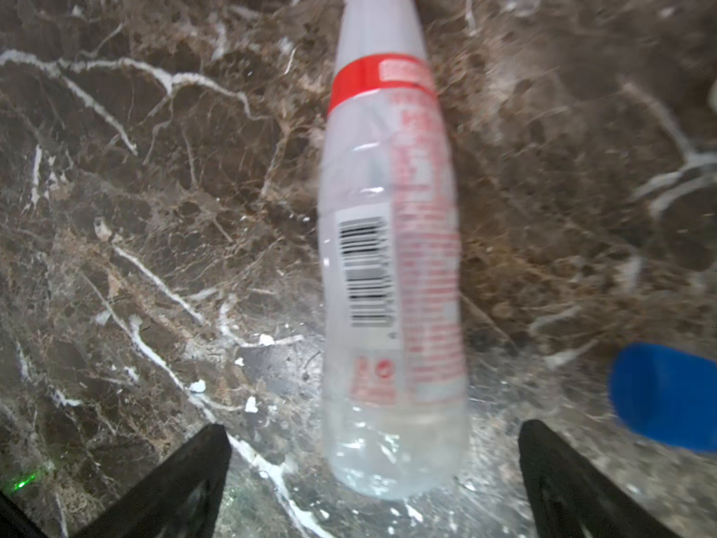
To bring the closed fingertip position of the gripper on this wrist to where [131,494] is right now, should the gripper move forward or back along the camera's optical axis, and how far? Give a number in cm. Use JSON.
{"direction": "back", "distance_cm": 2.4}

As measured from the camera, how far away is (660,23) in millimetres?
115

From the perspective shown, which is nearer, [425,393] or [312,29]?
[425,393]

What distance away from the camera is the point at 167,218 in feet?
0.64

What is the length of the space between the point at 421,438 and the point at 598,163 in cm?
12.9

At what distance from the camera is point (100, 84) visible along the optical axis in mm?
204

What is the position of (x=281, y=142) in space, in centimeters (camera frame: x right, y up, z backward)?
(-4.2, 6.6, -16.9)

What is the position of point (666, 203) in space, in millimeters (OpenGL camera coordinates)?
(129, 26, -118)

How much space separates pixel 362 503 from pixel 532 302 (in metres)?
0.14

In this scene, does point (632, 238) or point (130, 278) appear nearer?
point (632, 238)

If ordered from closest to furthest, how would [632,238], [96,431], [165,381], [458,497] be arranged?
1. [632,238]
2. [458,497]
3. [165,381]
4. [96,431]

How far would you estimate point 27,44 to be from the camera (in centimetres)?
22.2

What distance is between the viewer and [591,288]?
0.421 feet

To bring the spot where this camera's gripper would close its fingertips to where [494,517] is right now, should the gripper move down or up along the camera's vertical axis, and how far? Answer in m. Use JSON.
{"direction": "down", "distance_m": 0.065}

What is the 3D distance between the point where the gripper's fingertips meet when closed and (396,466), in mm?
17

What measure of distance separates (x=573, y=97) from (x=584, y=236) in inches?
2.24

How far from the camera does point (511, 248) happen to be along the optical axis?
137 mm

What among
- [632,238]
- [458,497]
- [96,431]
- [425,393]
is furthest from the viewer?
[96,431]

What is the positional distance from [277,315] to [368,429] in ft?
0.30

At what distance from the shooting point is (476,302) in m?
0.14

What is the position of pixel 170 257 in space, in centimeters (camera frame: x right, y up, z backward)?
(-11.8, 0.7, -19.6)

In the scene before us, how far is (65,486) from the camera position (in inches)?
9.35

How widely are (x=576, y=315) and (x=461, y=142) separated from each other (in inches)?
3.58

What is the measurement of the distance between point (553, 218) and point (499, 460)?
111 millimetres

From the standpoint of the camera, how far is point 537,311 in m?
0.14

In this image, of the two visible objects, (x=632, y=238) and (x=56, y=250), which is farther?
(x=56, y=250)

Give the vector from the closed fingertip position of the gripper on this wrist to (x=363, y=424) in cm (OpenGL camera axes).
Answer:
(-0.2, -0.1, -0.9)
